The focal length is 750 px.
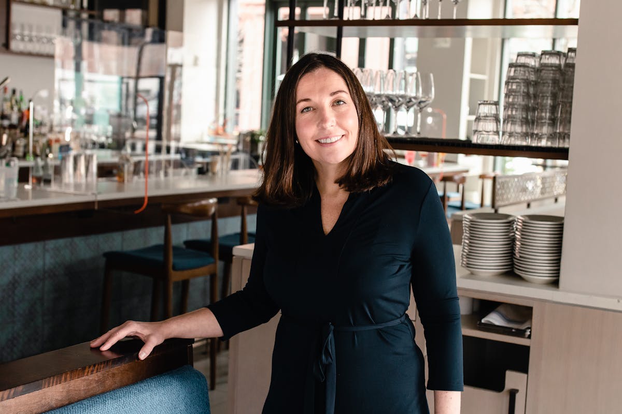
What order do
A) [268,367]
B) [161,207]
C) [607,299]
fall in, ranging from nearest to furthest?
[607,299]
[268,367]
[161,207]

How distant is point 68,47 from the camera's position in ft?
23.7

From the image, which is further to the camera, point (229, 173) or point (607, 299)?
point (229, 173)

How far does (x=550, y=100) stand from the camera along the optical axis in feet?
8.38

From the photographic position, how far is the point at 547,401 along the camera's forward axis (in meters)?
2.31

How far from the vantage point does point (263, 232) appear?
172cm

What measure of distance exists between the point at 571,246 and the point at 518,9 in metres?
7.42

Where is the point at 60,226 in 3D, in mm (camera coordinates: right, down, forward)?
(-1387, 108, 4137)

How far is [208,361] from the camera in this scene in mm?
4340

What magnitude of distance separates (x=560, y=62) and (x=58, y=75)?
225 inches

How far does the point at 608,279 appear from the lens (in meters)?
2.28

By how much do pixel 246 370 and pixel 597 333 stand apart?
127 centimetres

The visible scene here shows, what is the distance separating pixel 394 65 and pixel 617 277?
23.0 ft

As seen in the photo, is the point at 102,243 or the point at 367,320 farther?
the point at 102,243

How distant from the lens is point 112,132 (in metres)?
7.56

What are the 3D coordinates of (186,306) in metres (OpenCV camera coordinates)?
(-0.71, 0.57, 4.26)

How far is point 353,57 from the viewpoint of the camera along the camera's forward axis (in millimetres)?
8812

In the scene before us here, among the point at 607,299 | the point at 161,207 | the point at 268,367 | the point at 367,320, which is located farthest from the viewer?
the point at 161,207

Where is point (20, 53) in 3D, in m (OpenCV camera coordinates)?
(-2.70, -1.44, 6.95)

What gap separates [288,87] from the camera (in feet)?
5.32

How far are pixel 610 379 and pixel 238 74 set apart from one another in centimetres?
791

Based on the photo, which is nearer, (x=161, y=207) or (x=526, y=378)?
(x=526, y=378)

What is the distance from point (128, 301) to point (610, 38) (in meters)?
3.24
